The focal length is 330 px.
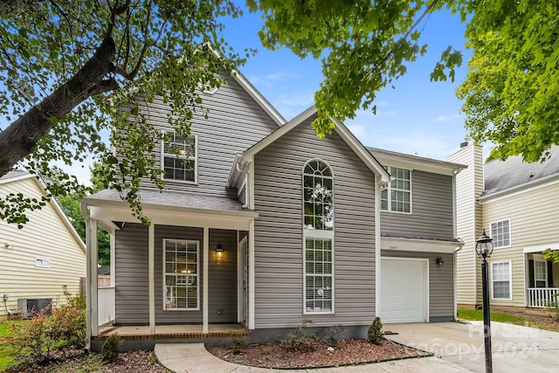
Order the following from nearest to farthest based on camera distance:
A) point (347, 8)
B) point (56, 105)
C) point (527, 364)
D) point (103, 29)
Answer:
1. point (347, 8)
2. point (56, 105)
3. point (103, 29)
4. point (527, 364)

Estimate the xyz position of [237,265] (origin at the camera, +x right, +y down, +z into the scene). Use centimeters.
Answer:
(-119, 221, 920)

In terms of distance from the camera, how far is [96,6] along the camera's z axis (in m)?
4.71

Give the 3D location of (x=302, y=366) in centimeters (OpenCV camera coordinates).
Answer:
(44, 341, 620)

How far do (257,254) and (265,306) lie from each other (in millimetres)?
1195

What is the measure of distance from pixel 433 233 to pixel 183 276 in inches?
334

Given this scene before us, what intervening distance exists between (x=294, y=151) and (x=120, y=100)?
417 cm

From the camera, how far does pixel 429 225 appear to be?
37.8 ft

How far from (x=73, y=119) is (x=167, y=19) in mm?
2058

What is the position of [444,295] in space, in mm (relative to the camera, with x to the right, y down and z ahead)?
(5583, 3702, 11070)

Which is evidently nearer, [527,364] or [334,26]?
[334,26]

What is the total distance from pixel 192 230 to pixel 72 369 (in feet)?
13.2

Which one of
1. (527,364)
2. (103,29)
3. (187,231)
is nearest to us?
(103,29)

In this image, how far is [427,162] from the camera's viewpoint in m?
11.5

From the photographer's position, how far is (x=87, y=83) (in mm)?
4312

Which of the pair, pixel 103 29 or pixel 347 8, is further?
pixel 103 29

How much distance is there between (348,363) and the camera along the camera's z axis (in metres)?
6.40

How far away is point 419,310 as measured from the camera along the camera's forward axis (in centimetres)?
1081

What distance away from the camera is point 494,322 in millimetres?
10852

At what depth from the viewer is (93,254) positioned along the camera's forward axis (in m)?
6.83

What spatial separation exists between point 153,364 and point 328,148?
6.28 meters

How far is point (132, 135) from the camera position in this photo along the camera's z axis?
5.66 metres

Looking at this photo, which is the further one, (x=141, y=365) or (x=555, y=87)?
(x=141, y=365)
